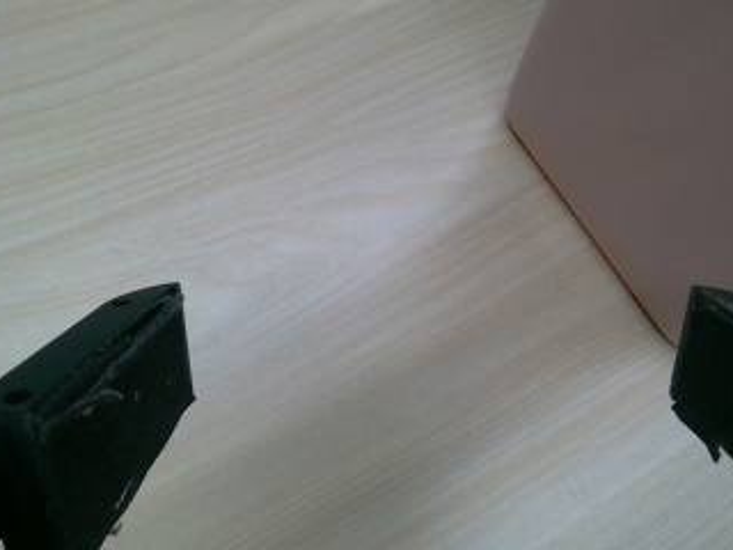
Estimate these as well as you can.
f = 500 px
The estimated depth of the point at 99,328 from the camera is 7.5 cm.
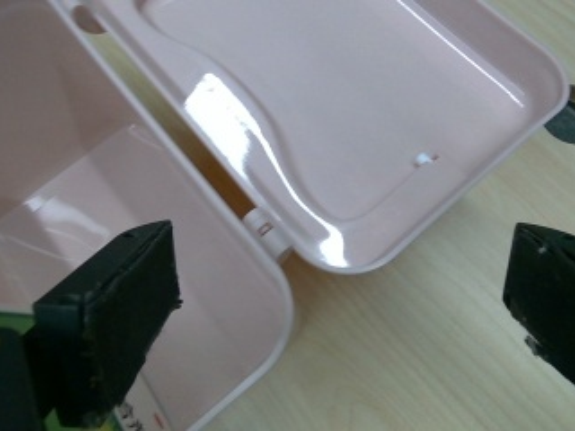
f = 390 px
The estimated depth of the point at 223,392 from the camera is 24.7 cm.
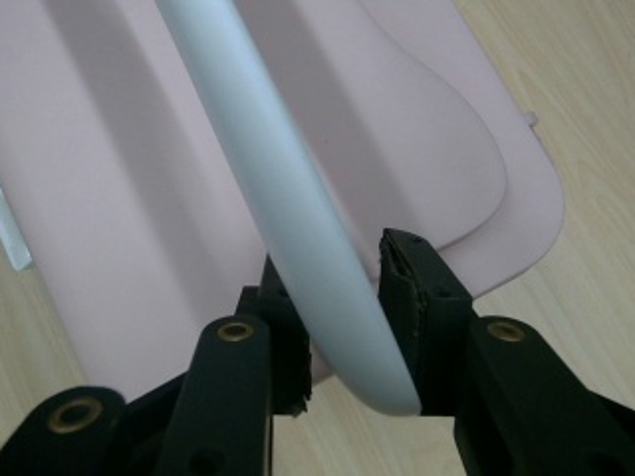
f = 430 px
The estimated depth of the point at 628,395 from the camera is 26.7 cm.
